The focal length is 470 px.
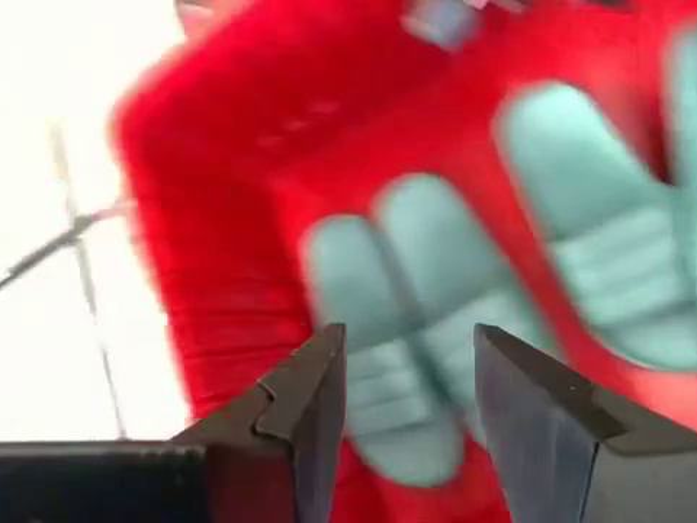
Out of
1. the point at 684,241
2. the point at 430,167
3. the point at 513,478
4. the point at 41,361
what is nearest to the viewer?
the point at 513,478

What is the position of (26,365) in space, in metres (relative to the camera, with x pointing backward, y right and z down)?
(-2.051, -1.364, 0.442)

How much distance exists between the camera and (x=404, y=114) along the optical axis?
18.47 inches

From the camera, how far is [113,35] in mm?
2035

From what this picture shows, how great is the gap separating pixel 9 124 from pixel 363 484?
2.611 meters

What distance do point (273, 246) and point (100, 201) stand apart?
5.753 feet

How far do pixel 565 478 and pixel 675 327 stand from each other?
34.3cm

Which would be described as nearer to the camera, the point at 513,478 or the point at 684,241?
the point at 513,478

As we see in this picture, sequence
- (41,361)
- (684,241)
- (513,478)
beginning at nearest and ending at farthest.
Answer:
(513,478)
(684,241)
(41,361)

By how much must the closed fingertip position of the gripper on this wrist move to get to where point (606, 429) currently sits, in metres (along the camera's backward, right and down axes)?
(0.050, 0.018, 0.002)

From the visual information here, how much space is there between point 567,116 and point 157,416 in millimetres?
1707

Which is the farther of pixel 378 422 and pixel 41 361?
pixel 41 361

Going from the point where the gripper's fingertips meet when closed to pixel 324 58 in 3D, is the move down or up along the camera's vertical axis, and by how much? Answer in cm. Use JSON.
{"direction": "up", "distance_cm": 18.6}

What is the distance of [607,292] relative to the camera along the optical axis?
34.8 centimetres

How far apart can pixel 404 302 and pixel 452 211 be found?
0.306ft

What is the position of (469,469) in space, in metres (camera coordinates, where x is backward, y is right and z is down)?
(-0.413, 0.109, 0.187)

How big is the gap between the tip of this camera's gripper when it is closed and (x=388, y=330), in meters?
0.319

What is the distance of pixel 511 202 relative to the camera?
0.422m

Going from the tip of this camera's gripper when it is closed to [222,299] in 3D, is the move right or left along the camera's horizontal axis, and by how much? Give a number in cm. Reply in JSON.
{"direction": "left", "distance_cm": 12.0}

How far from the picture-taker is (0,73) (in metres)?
2.373

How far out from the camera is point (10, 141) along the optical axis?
89.70 inches

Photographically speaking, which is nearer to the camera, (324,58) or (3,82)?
(324,58)

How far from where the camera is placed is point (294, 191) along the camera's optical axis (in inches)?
20.28

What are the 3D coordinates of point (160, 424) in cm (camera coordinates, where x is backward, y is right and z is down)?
(-168.7, -66.2, 57.8)

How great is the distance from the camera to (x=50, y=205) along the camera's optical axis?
209.9cm

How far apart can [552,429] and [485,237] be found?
359 mm

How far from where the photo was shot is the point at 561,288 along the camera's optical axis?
0.392 meters
